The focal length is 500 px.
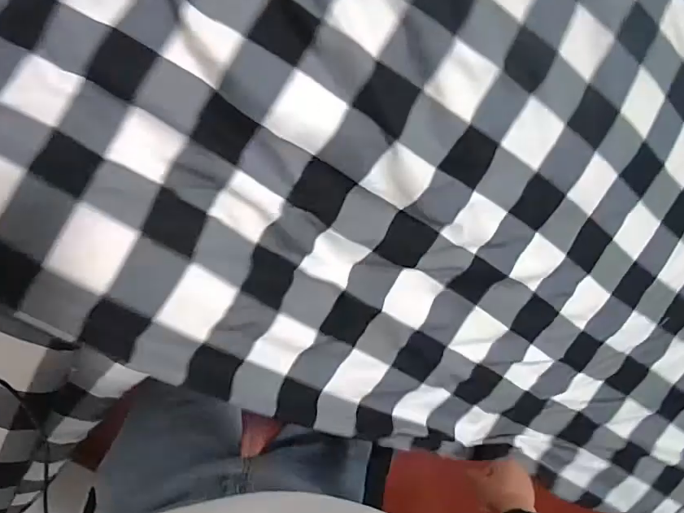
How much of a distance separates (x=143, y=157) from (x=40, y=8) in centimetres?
17.4

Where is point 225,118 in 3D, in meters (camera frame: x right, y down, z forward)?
(-0.102, -0.125, 0.431)

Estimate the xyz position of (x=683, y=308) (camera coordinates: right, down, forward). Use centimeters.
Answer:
(52.2, 7.4, 61.9)

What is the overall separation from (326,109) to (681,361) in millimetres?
643

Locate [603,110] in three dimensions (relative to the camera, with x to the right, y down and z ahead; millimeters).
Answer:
(305, -161, 498)

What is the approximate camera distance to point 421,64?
1.433ft

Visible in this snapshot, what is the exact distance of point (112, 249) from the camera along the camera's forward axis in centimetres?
39.6

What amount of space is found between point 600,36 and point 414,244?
31.7 cm

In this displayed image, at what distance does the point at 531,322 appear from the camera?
0.622 meters

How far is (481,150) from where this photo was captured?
0.500 meters

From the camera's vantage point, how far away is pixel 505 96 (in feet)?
1.544

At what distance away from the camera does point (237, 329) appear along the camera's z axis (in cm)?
48.7

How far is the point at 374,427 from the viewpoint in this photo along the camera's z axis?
62.3cm

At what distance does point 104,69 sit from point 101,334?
24.1 centimetres

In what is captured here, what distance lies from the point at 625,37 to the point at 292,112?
0.388 meters

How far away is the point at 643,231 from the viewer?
0.579 metres

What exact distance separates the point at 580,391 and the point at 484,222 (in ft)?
1.070

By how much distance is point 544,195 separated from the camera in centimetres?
54.7
